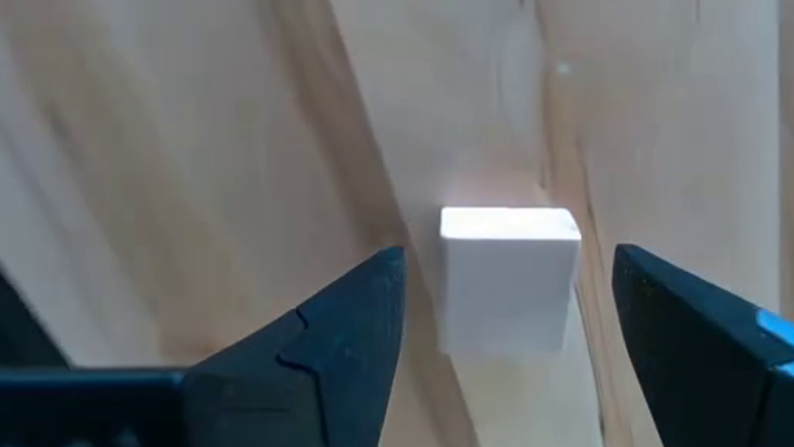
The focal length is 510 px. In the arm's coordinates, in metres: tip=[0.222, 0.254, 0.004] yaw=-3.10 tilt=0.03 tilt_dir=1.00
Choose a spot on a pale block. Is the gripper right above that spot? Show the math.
Pale block: at (503, 280)
Going straight down, the gripper lands at: (515, 266)
Offset right in the picture ≈ -0.002 m
Offset up in the picture ≈ -0.003 m
Picture right, in the arm's axes = (cos(yaw), sin(yaw)) = (cos(-3.10), sin(-3.10)) = (-0.999, -0.042)
Picture up, in the arm's axes = (-sin(yaw), cos(yaw)) = (0.042, -0.999)
Move = offset right × picture right + offset up × picture up = -0.002 × (-0.999, -0.042) + (-0.003) × (0.042, -0.999) = (0.002, 0.003) m
Goal = tip + move = (0.222, 0.254) + (0.002, 0.003) = (0.224, 0.257) m
Length of the move = √(0.002² + 0.003²) = 0.004 m
Lined up (within 0.02 m)? 0.004 < 0.02, so yes
